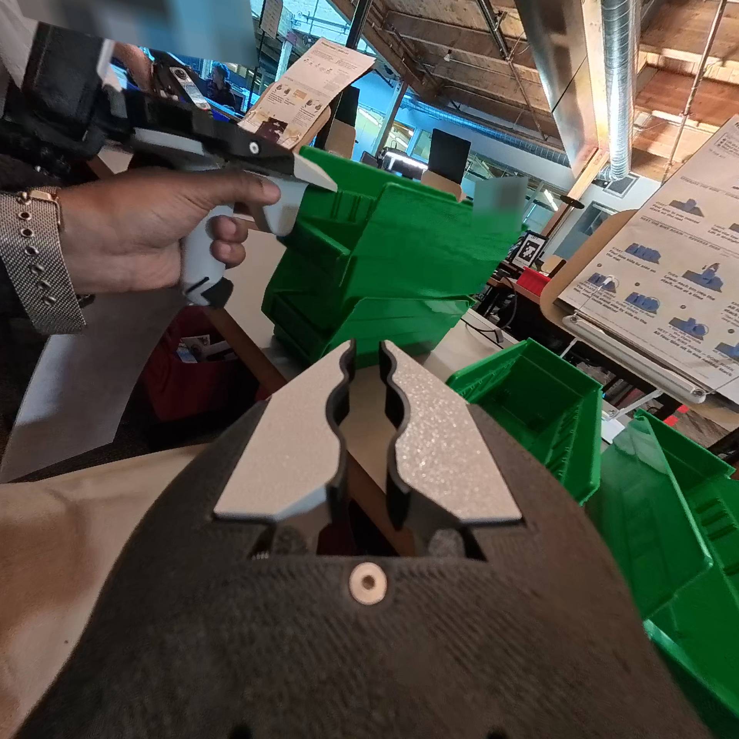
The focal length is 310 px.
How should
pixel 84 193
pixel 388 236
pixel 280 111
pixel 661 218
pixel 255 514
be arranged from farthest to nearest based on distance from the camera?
pixel 280 111 > pixel 661 218 > pixel 388 236 > pixel 84 193 > pixel 255 514

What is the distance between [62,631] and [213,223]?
0.883 feet

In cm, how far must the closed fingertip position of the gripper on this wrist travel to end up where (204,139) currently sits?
15.9

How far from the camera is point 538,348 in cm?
42.3

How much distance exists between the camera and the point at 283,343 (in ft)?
1.10

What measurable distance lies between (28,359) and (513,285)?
7.046 feet

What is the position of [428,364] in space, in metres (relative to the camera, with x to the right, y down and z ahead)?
(0.090, -0.007, 0.469)

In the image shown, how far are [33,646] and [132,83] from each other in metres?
1.40

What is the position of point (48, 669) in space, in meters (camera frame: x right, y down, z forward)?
(-0.175, 0.163, 0.169)

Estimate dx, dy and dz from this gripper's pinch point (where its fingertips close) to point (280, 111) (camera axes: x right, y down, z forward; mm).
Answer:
(-306, -866, 906)

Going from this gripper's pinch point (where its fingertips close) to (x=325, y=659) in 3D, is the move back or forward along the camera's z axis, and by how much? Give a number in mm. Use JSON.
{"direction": "back", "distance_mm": 111}

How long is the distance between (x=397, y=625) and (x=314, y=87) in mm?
1414

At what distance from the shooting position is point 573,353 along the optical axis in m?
3.11

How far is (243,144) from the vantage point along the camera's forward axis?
0.635 feet

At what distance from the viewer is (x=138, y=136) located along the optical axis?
0.563 ft

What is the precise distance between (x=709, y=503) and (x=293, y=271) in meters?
0.49

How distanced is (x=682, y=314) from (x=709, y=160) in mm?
294

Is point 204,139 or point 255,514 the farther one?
point 204,139

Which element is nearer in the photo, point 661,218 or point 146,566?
point 146,566

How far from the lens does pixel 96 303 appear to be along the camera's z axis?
0.55 m

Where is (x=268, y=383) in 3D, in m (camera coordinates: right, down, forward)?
(-0.101, 0.014, 0.310)

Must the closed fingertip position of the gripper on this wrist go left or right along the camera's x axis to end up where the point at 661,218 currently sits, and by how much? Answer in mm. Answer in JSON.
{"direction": "right", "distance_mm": 487}

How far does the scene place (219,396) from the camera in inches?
41.35

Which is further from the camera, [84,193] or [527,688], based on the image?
[84,193]

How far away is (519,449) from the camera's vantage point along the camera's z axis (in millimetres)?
79

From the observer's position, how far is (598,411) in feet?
0.98

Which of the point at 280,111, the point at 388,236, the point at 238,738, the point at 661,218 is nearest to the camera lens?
the point at 238,738
